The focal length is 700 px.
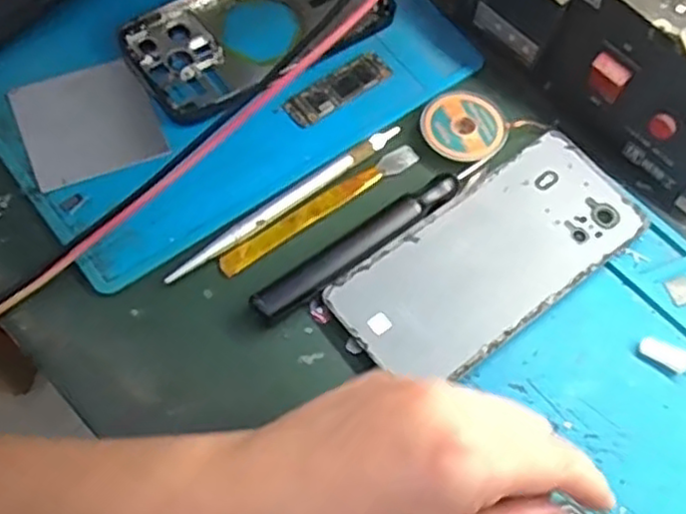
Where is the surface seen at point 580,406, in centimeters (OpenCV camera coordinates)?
(11.2, 7.0, 32.1)

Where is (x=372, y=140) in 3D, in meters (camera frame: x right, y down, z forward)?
(0.016, -0.061, 0.379)

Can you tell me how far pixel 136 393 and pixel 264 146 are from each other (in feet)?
0.47

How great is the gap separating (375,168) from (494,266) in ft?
0.27

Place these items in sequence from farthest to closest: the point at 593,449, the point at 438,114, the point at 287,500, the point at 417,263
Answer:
the point at 438,114
the point at 417,263
the point at 593,449
the point at 287,500

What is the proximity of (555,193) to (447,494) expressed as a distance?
0.655 feet

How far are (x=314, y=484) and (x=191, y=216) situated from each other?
174mm

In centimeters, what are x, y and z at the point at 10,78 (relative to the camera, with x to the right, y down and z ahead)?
(-17.4, -9.2, 38.8)

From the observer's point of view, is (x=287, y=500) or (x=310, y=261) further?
(x=310, y=261)

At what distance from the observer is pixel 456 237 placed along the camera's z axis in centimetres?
35.1

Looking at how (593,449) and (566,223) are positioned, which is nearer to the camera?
(593,449)

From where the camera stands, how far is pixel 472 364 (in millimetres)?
324

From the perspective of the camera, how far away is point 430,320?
1.087 ft

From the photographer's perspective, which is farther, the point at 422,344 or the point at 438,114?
the point at 438,114

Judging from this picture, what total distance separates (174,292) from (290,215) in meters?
0.07

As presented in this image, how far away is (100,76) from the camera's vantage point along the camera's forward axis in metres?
0.39

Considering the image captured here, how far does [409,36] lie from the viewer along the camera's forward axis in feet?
1.35

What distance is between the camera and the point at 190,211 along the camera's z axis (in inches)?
14.01

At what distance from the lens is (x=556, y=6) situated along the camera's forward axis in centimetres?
34.3

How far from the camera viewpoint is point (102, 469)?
0.25m

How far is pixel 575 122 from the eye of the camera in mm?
388

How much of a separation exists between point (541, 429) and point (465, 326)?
9.3cm

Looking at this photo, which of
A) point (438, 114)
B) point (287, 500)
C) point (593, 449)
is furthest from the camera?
point (438, 114)
